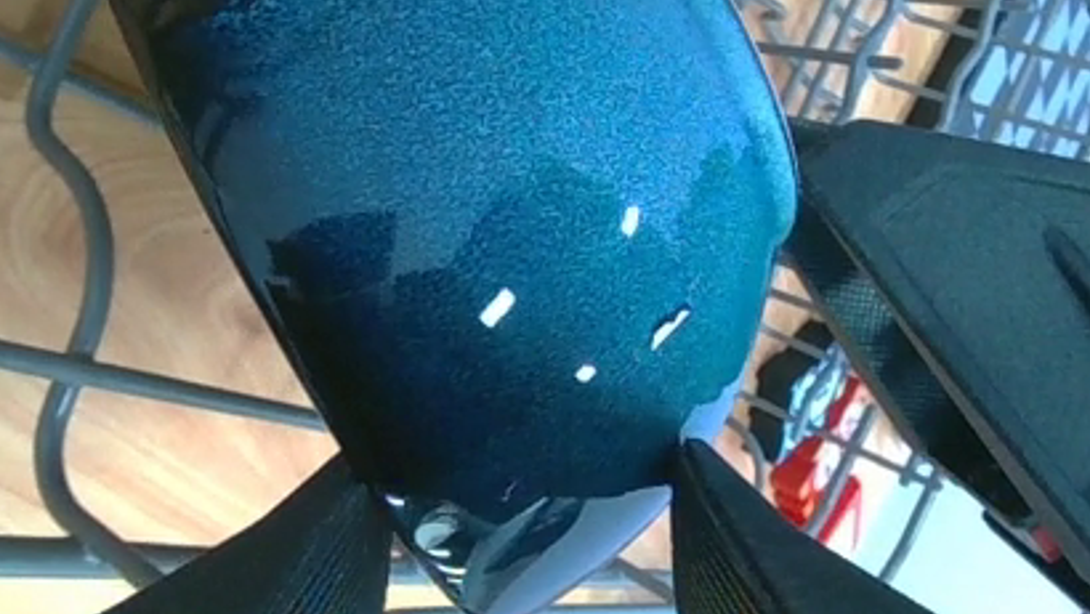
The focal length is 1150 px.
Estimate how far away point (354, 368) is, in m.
0.120
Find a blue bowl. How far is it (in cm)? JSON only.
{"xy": [429, 17], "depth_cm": 11.5}
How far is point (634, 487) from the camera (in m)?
0.137
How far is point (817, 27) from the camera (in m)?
0.415
